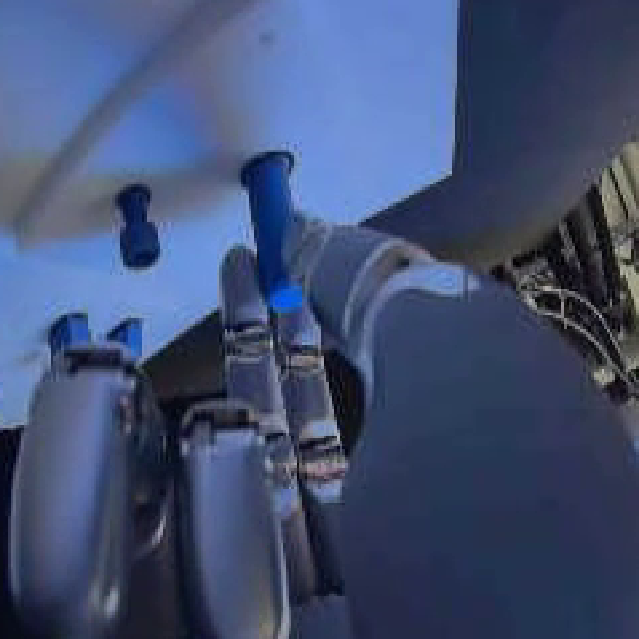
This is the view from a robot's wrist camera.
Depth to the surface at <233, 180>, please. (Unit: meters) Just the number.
0.143
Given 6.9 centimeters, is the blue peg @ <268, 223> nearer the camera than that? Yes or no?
no
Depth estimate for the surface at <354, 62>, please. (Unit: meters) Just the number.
0.117
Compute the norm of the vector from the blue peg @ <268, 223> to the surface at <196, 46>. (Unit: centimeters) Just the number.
5.4
